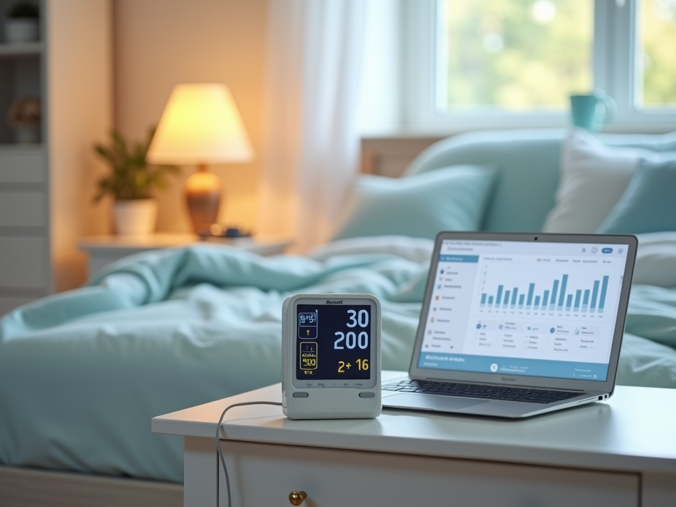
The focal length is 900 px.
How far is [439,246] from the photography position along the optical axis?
117 centimetres

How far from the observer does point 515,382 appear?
1050 millimetres

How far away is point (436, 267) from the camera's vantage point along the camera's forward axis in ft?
3.81

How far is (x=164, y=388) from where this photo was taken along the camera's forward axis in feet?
4.93

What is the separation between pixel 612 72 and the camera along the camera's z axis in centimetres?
330

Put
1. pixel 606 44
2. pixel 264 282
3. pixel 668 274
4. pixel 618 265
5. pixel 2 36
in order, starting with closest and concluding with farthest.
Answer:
pixel 618 265 < pixel 668 274 < pixel 264 282 < pixel 606 44 < pixel 2 36

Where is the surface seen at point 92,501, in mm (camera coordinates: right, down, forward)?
(-414, 418, 1525)

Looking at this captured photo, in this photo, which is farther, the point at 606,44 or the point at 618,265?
the point at 606,44

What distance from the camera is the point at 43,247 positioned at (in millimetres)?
3508

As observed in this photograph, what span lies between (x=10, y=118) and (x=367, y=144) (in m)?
1.44

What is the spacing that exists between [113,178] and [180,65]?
585mm

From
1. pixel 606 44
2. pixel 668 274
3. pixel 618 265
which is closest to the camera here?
pixel 618 265

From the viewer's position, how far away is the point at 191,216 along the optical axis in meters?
3.41

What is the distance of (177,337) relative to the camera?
1576mm

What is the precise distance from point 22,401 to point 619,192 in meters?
1.51

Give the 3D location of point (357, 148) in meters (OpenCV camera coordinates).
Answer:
(0.07, -0.39, 3.38)

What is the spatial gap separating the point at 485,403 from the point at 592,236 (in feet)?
0.86

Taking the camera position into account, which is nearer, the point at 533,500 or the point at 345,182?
the point at 533,500

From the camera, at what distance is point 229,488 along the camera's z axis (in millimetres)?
894

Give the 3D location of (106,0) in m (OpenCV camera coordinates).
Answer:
(-0.97, -1.06, 3.79)

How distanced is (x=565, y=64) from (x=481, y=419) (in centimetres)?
274

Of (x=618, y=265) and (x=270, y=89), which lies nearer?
(x=618, y=265)

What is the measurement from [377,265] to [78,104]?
1.90 metres
